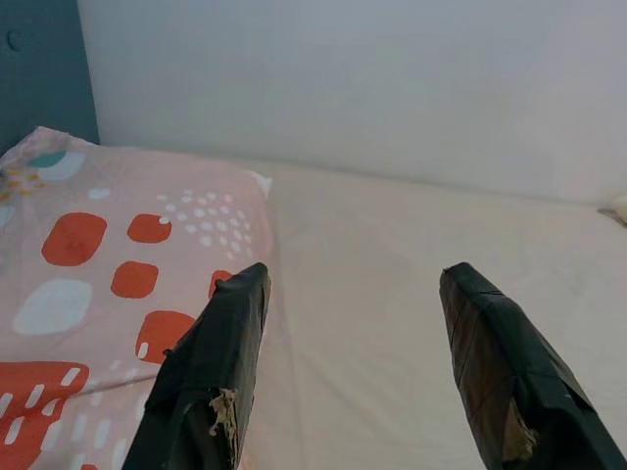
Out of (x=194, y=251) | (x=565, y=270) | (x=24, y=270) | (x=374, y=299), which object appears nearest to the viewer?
(x=24, y=270)

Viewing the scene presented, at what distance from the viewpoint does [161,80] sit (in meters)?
0.780

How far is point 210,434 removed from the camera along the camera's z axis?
65mm

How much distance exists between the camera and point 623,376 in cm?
54.4

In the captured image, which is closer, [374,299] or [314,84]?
[374,299]

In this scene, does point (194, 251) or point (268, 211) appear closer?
point (194, 251)

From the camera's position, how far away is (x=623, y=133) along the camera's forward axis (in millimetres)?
907

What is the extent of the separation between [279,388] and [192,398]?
0.421 metres

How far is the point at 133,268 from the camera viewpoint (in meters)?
0.357

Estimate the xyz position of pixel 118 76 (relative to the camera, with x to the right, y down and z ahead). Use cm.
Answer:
(-38.9, -30.4, 77.0)

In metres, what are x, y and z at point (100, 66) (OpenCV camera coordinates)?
(-0.416, -0.319, 0.756)

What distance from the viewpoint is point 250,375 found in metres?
0.080

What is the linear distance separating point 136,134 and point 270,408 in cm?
65.4

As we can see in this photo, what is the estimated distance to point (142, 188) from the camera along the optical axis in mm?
453

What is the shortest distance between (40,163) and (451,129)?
764 millimetres

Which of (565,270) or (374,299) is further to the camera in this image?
(565,270)

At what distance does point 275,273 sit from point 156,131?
1.479 ft

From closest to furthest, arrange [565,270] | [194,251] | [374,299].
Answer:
1. [194,251]
2. [374,299]
3. [565,270]

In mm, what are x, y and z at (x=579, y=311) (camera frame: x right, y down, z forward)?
(442, 136, 653)

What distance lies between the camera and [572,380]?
66 mm

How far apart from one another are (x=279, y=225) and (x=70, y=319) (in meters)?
0.431

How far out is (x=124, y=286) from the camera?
0.340 meters

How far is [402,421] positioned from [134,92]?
2.494 feet
